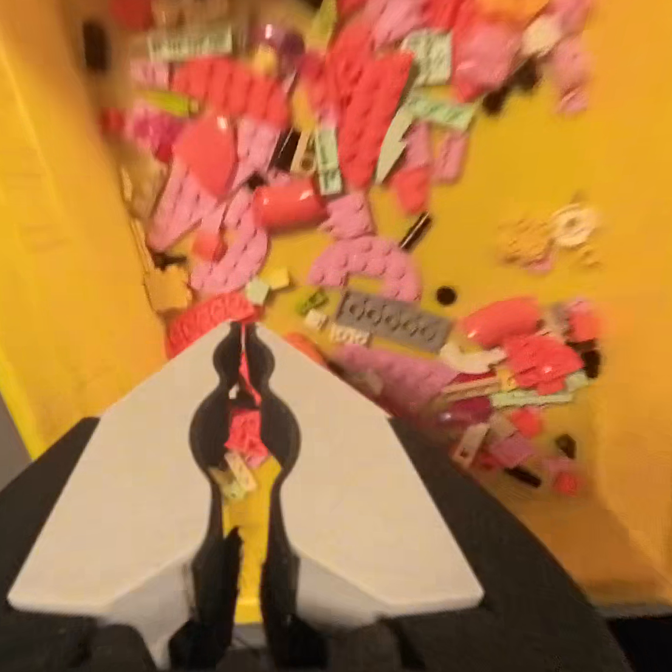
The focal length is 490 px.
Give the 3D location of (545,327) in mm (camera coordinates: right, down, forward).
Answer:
(81, -1, 222)

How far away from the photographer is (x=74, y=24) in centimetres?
18.8

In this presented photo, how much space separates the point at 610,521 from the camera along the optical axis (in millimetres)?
241

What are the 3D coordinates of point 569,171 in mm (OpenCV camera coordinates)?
(83, -60, 212)

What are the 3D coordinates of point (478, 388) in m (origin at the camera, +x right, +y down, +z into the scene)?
(0.059, 0.026, 0.233)

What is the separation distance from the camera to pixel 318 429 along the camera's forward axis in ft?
0.307

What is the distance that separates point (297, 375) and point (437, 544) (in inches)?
1.87

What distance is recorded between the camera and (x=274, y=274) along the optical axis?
0.707ft

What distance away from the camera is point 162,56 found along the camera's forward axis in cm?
19.1

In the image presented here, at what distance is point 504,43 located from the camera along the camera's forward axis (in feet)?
0.629

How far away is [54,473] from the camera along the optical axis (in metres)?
0.074

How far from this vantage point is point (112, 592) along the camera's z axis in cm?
5.7

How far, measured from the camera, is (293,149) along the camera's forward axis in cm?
20.1
